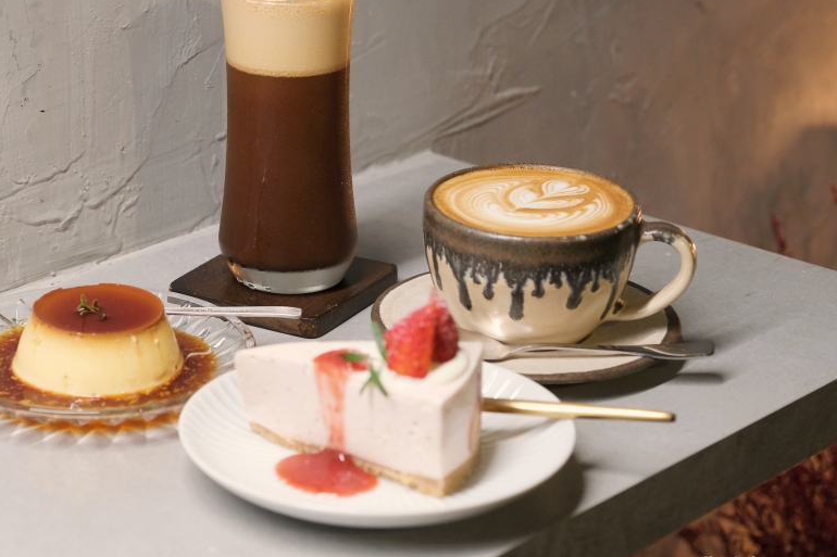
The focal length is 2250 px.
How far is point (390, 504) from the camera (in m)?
0.994
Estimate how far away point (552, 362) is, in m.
1.123
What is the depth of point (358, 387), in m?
0.964
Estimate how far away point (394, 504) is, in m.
0.994
